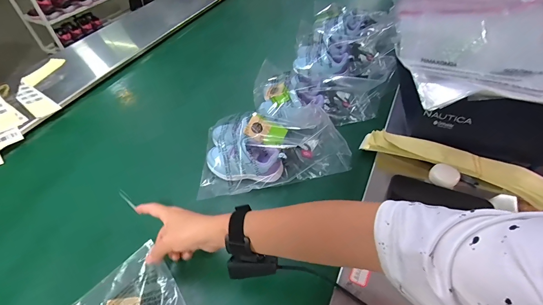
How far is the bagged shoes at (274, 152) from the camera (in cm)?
59.9
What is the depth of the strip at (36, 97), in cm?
79.7
